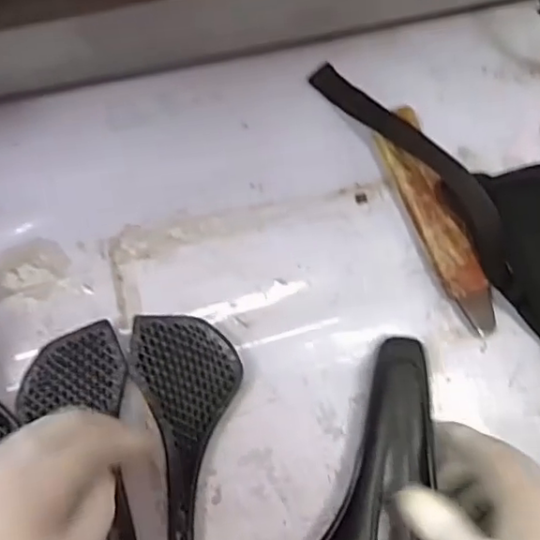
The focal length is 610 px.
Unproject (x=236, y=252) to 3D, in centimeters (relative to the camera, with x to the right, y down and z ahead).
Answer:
(-2.5, -1.3, 47.5)

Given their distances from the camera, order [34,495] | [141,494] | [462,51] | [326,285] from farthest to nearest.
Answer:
1. [462,51]
2. [326,285]
3. [141,494]
4. [34,495]

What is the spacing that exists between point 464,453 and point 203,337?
0.635ft

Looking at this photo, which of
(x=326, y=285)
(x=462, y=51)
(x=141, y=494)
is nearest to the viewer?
(x=141, y=494)

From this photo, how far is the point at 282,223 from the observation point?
483mm

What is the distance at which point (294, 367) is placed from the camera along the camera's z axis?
17.59 inches

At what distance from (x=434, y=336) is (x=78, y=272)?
0.272 meters

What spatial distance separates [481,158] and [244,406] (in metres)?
0.271

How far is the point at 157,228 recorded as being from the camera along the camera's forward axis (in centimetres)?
48.1

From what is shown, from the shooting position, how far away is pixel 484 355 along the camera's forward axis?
17.57 inches

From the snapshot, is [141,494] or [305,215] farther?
[305,215]

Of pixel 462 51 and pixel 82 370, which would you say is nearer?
pixel 82 370

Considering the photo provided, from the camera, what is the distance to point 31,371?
0.437m

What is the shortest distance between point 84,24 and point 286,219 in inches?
7.97

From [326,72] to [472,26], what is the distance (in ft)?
0.428

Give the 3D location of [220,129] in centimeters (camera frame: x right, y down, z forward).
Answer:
(-3.9, -11.2, 50.3)

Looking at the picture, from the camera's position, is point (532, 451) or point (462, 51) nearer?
point (532, 451)

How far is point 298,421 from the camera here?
0.437m

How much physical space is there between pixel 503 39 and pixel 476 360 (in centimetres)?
27.5

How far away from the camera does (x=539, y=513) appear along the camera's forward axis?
340 millimetres

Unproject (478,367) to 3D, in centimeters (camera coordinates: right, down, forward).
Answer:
(15.4, 7.2, 44.4)

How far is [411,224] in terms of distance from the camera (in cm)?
47.1

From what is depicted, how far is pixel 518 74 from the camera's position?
51.5 cm
